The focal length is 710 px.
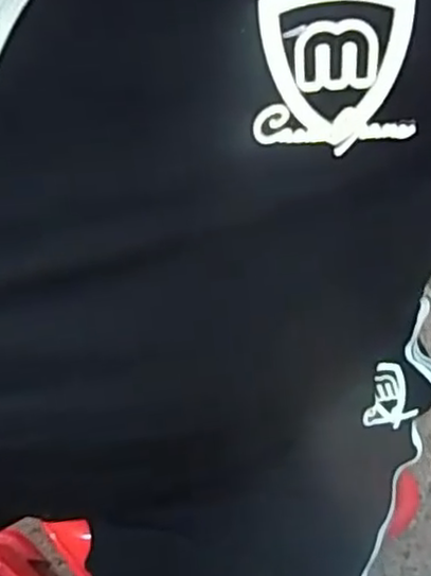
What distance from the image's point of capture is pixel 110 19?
159 mm

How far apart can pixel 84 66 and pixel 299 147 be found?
0.168 feet

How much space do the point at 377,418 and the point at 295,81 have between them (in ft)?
0.791

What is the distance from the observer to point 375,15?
160 millimetres

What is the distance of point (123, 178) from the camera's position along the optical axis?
176 mm

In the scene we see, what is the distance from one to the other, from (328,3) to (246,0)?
0.058 ft

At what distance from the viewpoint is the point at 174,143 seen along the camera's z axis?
0.571 ft

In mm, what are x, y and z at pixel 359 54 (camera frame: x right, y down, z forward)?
(33, -51, 164)

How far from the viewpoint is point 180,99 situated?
0.554 ft

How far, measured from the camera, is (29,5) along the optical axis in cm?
15.6

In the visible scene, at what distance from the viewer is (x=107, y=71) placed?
0.165m

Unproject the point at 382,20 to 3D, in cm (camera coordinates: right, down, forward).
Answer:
(3.7, -5.7, 16.0)

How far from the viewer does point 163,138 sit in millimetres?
173

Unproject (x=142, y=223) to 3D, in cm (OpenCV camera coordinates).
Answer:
(-1.7, -1.5, 18.2)

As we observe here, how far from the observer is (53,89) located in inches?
6.51

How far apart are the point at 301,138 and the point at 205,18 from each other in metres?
0.034
